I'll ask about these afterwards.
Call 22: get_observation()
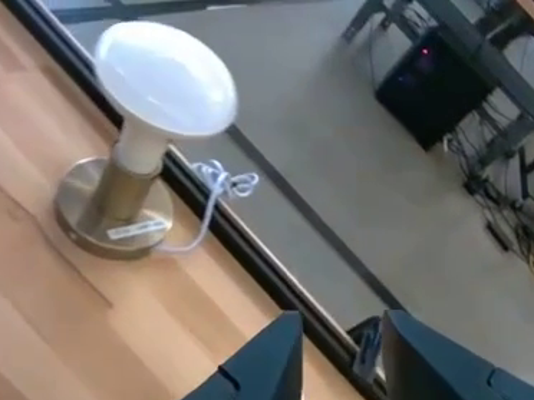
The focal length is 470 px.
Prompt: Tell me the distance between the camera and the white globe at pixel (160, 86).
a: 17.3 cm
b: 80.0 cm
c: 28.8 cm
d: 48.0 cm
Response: c

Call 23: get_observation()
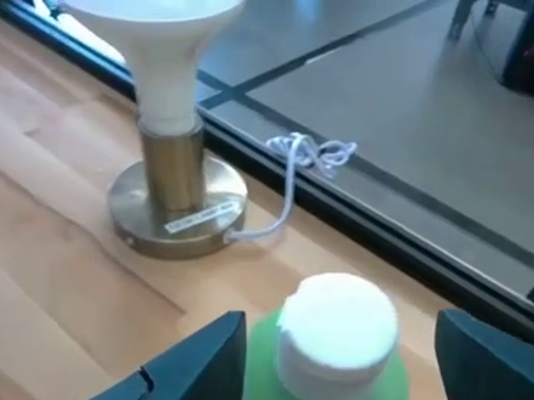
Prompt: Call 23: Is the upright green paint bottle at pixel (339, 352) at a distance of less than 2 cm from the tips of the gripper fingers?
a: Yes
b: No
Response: a

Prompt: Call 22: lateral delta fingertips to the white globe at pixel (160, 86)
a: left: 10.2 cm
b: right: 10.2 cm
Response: a

